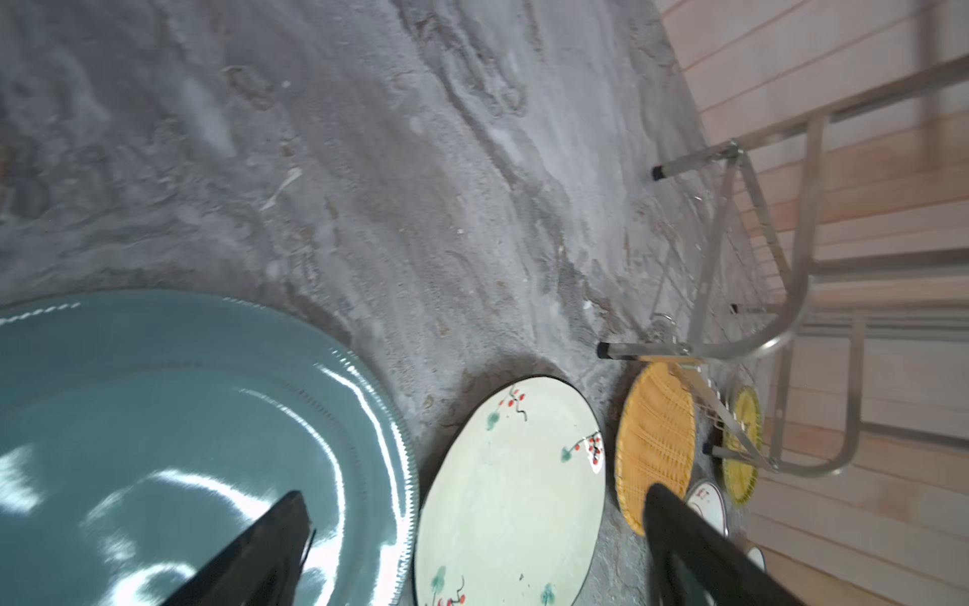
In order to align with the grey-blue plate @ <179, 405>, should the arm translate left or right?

left

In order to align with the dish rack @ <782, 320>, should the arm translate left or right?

right

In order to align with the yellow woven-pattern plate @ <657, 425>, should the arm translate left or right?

right

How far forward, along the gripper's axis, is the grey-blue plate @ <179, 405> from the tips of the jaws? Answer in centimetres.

5.9 centimetres

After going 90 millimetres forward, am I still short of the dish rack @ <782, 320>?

yes

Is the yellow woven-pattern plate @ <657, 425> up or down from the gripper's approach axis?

down

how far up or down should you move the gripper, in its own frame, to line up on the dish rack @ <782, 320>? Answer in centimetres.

down: 2.5 centimetres

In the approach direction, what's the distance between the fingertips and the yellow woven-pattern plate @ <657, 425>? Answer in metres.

0.233 metres

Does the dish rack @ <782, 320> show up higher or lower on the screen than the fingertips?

higher

